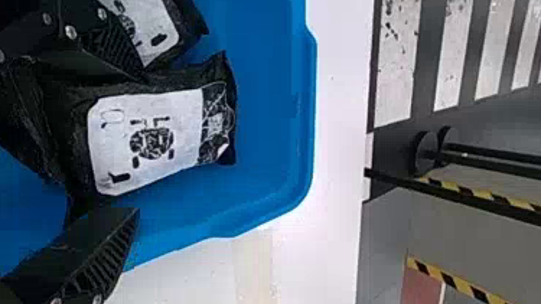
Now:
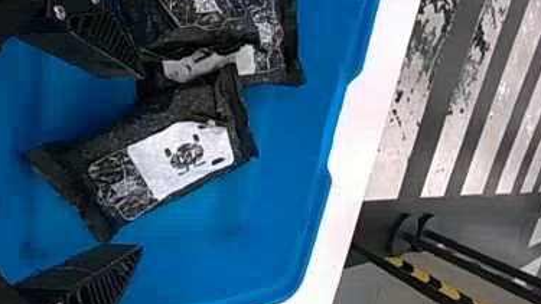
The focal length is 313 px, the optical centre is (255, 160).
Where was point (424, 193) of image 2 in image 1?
[437, 106]
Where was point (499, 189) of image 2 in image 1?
[515, 84]
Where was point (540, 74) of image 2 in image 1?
out of view
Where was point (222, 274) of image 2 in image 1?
[215, 191]
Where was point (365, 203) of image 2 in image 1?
[377, 129]
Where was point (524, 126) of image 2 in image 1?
[531, 8]
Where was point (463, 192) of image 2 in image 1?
[478, 95]
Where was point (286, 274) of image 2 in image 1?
[291, 175]
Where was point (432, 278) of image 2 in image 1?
[461, 188]
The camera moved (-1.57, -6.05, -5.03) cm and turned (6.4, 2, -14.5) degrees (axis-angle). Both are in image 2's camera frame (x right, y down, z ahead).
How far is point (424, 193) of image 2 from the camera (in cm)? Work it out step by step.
Same point in image 1: (437, 106)
Lens distortion: small
Corrected for the turn = (437, 106) rotated by (-6.4, -2, 14.5) degrees = (425, 186)
Shift in y = 186 - 193 = -7 px, too small to triangulate
Depth ~ 231.3 cm
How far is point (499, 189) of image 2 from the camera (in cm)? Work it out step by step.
Same point in image 1: (515, 84)
Lens distortion: small
Corrected for the turn = (515, 84) rotated by (-6.4, -2, 14.5) degrees = (501, 185)
Shift in y = 185 - 189 = -4 px, too small to triangulate
Depth ~ 335.6 cm
